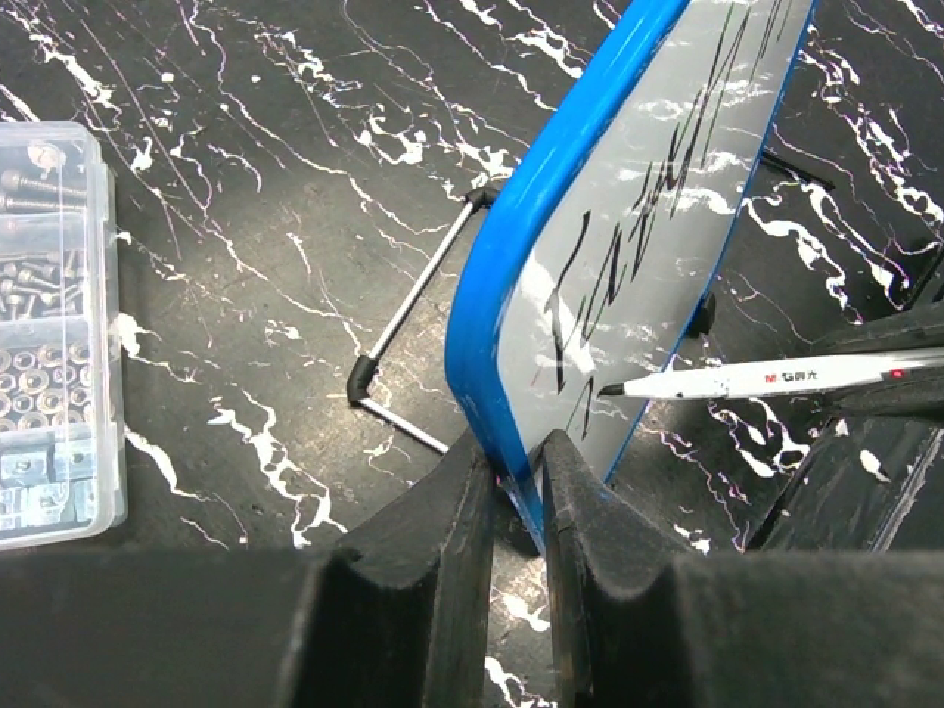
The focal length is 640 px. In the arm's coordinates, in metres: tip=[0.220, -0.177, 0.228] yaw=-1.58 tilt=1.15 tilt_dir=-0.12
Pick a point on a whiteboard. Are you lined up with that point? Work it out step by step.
Whiteboard: pixel (596, 251)
Where the gripper would land if lowered straight down: (516, 436)
Gap right in the image ≈ 0.001 m
Gap up in the image ≈ 0.024 m
Image right, in the arm's axes = (cos(yaw), sin(yaw)) = (cos(-1.58), sin(-1.58)) = (-0.009, -1.000)
Image up, in the arm's axes = (-sin(yaw), cos(yaw)) = (1.000, -0.009)
Move = gap right × image right + gap up × image up = 0.001 × (-0.009, -1.000) + 0.024 × (1.000, -0.009) = (0.024, -0.001) m
Target = tip + move = (0.220, -0.177) + (0.024, -0.001) = (0.244, -0.178) m
Length of the move = √(0.024² + (-0.001)²) = 0.024 m
Lined up (within 0.02 m)? 0.024 ≥ 0.02, so no
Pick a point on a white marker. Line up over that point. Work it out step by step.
White marker: pixel (788, 376)
Where the gripper would land if lowered straight down: (516, 436)
Gap right in the image ≈ 0.081 m
Gap up in the image ≈ 0.021 m
Image right, in the arm's axes = (cos(yaw), sin(yaw)) = (cos(-1.58), sin(-1.58)) = (-0.009, -1.000)
Image up, in the arm's axes = (-sin(yaw), cos(yaw)) = (1.000, -0.009)
Move = gap right × image right + gap up × image up = 0.081 × (-0.009, -1.000) + 0.021 × (1.000, -0.009) = (0.020, -0.081) m
Target = tip + move = (0.220, -0.177) + (0.020, -0.081) = (0.240, -0.258) m
Length of the move = √(0.020² + (-0.081)²) = 0.083 m
Already lined up (within 0.02 m)? 0.083 ≥ 0.02, so no
